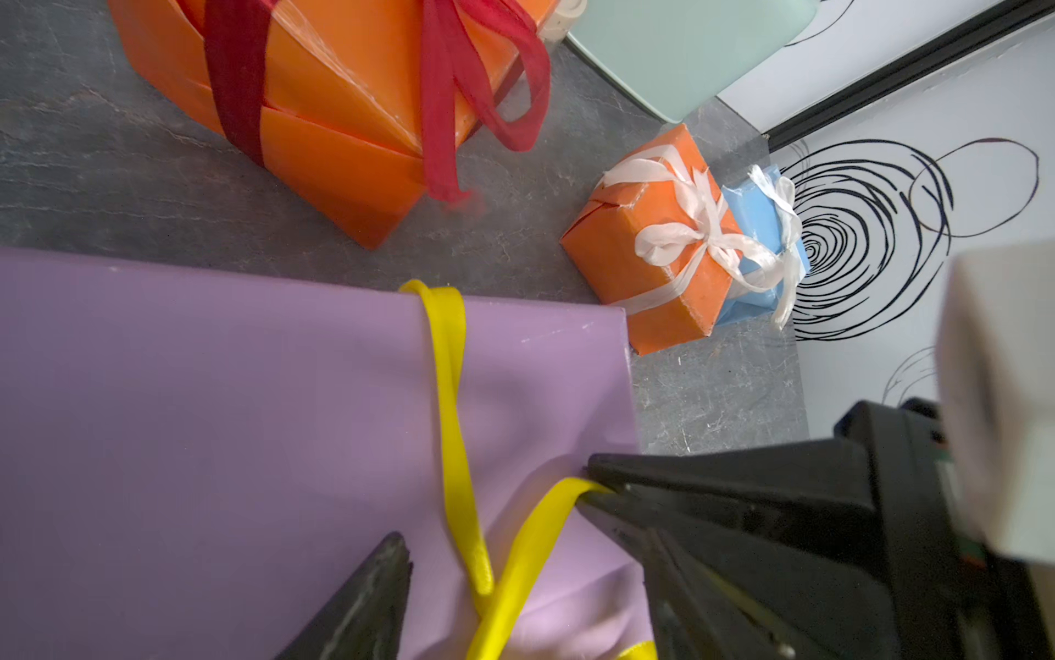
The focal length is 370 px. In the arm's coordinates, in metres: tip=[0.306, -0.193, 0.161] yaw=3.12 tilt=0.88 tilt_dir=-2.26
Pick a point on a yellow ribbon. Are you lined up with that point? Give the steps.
Yellow ribbon: at (500, 599)
Where the gripper would land if it went straight down: (486, 523)
Gap right in the image ~ 0.003 m
Gap up in the image ~ -0.019 m
Image right, in the arm's axes = (cos(yaw), sin(yaw)) = (cos(3.12), sin(3.12)) = (-1.000, 0.022)
Image up, in the arm's axes = (-sin(yaw), cos(yaw)) = (-0.022, -1.000)
Move = gap right * image right + gap up * image up = 0.003 * (-1.000, 0.022) + (-0.019) * (-0.022, -1.000) = (-0.003, 0.019) m
Target = tip + move = (0.306, -0.193) + (-0.003, 0.019) = (0.303, -0.174) m
Length of the move = sqrt((-0.003)**2 + 0.019**2) = 0.019 m
Lined up (within 0.02 m)? 0.019 < 0.02, so yes
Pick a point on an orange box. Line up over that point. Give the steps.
Orange box: at (342, 97)
Where the gripper would land if it went straight down: (486, 523)
Gap right in the image ~ -0.042 m
Gap up in the image ~ 0.140 m
Image right, in the arm's axes = (cos(yaw), sin(yaw)) = (cos(3.12), sin(3.12)) = (-1.000, 0.022)
Image up, in the arm's axes = (-sin(yaw), cos(yaw)) = (-0.022, -1.000)
Move = gap right * image right + gap up * image up = -0.042 * (-1.000, 0.022) + 0.140 * (-0.022, -1.000) = (0.039, -0.141) m
Target = tip + move = (0.306, -0.193) + (0.039, -0.141) = (0.345, -0.334) m
Length of the move = sqrt(0.039**2 + (-0.141)**2) = 0.146 m
Lined up before the move (within 0.02 m)? 0.146 >= 0.02, so no
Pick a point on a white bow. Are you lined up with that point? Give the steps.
White bow: at (661, 241)
Where the gripper would land if it went straight down: (486, 523)
Gap right in the image ~ 0.179 m
Gap up in the image ~ 0.145 m
Image right, in the arm's axes = (cos(yaw), sin(yaw)) = (cos(3.12), sin(3.12)) = (-1.000, 0.022)
Image up, in the arm's axes = (-sin(yaw), cos(yaw)) = (-0.022, -1.000)
Move = gap right * image right + gap up * image up = 0.179 * (-1.000, 0.022) + 0.145 * (-0.022, -1.000) = (-0.182, -0.141) m
Target = tip + move = (0.306, -0.193) + (-0.182, -0.141) = (0.124, -0.334) m
Length of the move = sqrt((-0.182)**2 + (-0.141)**2) = 0.230 m
Lined up (within 0.02 m)? 0.230 >= 0.02, so no
